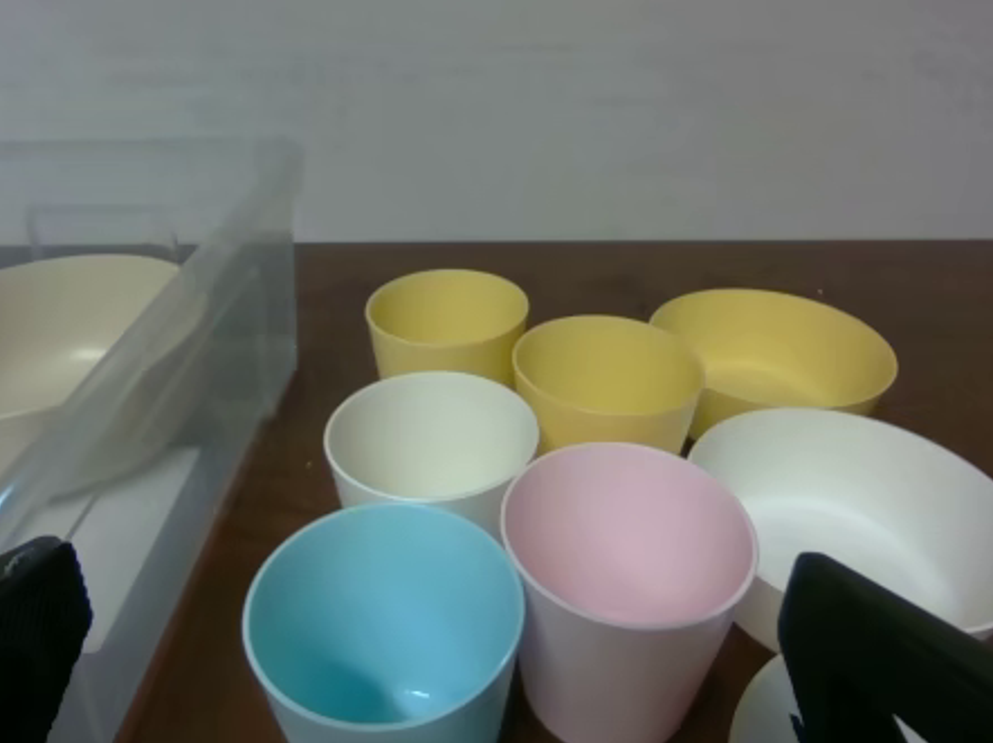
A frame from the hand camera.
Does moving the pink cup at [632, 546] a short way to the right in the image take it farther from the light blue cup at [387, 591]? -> yes
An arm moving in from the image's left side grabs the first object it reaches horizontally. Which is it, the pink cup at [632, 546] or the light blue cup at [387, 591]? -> the light blue cup
